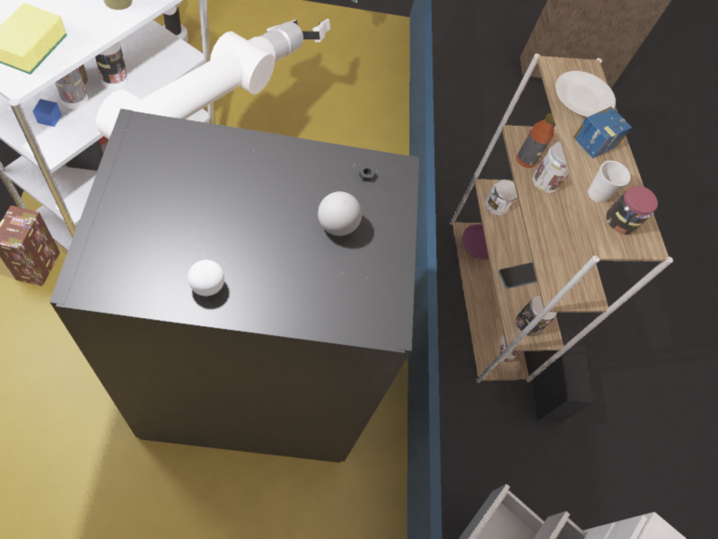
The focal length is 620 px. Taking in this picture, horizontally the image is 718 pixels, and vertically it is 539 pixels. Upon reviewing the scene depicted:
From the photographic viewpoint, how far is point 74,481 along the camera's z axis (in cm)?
121.0

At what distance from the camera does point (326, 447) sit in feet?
3.940

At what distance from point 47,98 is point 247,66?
0.392 meters

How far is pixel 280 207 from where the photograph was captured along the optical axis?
2.738ft

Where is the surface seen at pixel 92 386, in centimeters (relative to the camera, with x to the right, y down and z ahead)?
(-55.6, 24.5, 130.2)

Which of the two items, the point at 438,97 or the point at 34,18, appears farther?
the point at 438,97

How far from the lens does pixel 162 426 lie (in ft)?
3.799

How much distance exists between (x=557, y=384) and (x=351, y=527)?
39.24 inches

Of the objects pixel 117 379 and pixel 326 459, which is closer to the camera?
pixel 117 379

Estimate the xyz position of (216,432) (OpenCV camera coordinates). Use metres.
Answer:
(-0.266, 0.305, 1.166)

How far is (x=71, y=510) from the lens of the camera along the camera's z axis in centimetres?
118.4

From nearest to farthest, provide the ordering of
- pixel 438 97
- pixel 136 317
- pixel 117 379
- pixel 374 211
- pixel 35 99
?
1. pixel 136 317
2. pixel 374 211
3. pixel 117 379
4. pixel 35 99
5. pixel 438 97

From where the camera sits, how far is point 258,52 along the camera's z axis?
1176mm

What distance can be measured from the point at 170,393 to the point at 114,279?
0.955 ft

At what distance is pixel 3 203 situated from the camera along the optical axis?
2.207m

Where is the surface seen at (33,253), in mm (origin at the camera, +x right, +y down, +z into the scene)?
(-685, -33, 1312)

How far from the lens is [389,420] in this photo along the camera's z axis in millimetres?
1362

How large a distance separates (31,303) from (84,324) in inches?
28.18

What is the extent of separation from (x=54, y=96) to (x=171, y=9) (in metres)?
0.613

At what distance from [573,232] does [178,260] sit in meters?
1.336

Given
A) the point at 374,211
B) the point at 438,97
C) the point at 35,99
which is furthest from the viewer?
the point at 438,97

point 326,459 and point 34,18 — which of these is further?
point 326,459

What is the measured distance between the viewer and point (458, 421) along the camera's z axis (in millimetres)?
2072
